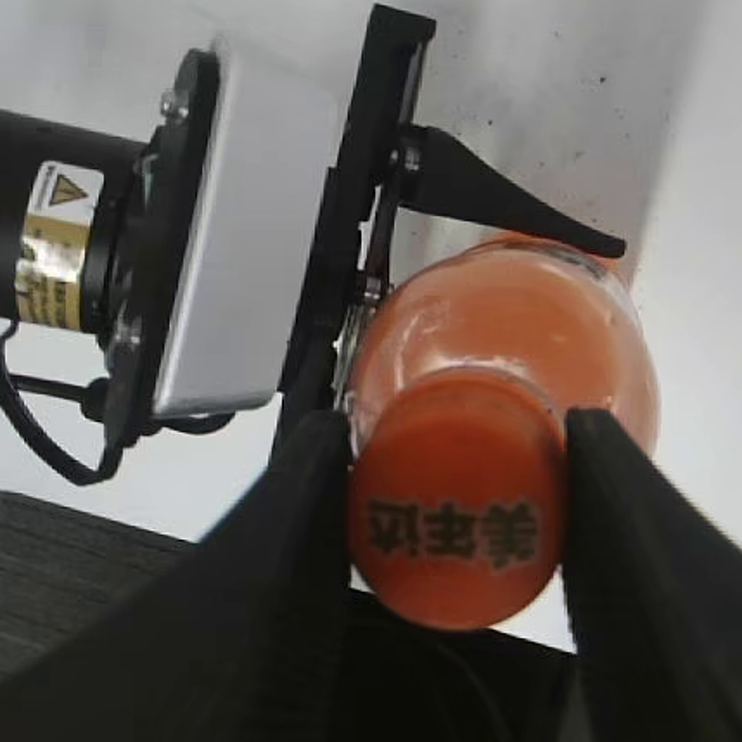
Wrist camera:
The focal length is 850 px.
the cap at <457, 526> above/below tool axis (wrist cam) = Down 6 mm.
